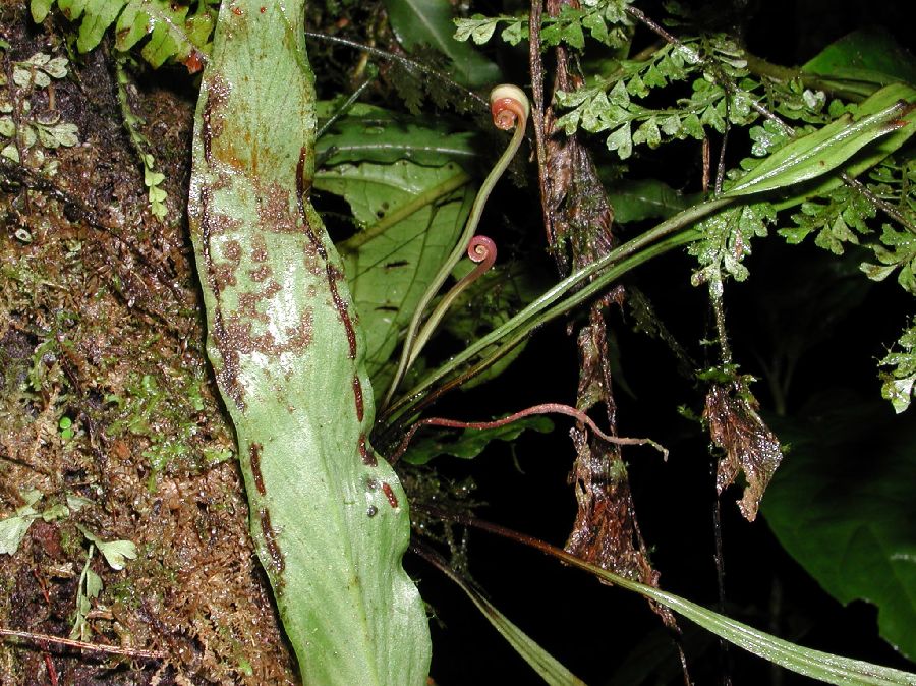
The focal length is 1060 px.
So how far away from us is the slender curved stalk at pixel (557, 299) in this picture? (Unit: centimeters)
~34.0 centimeters
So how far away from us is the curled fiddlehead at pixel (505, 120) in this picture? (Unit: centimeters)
~32.1 centimeters
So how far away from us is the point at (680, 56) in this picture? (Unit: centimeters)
~34.6 centimeters
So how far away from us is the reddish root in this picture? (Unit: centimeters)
~33.8 centimeters
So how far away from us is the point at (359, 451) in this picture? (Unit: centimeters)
~29.4 centimeters
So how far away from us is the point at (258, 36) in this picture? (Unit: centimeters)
~28.6 centimeters
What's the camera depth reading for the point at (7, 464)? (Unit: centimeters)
~30.4 centimeters
